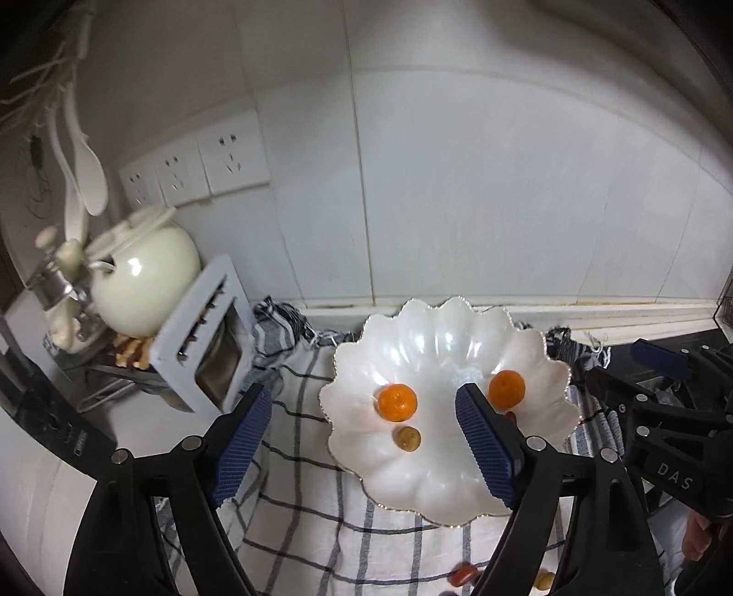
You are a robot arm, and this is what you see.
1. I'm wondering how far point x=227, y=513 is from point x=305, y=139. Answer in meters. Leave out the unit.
0.428
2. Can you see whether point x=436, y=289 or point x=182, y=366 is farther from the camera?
point x=436, y=289
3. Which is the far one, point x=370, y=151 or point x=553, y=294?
point x=553, y=294
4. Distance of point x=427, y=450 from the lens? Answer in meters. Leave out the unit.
0.280
